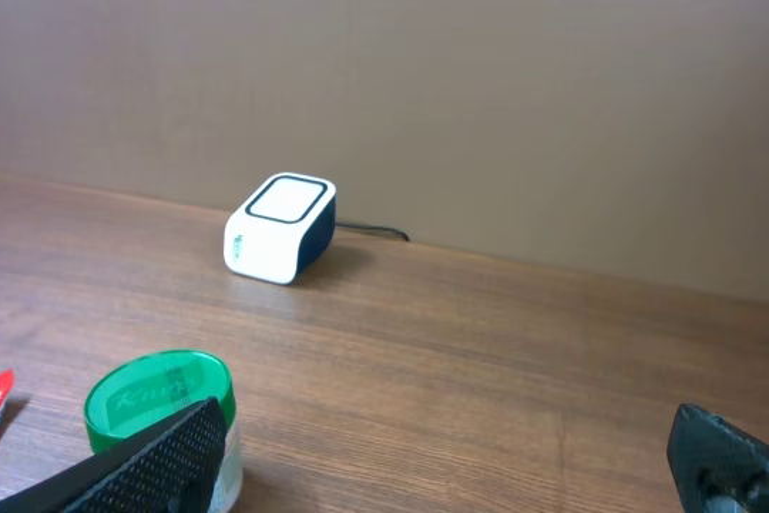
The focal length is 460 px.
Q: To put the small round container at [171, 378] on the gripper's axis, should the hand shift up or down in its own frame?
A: down
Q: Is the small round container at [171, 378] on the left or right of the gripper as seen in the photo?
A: left
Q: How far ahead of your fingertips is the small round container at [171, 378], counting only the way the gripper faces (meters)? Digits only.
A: 0.116
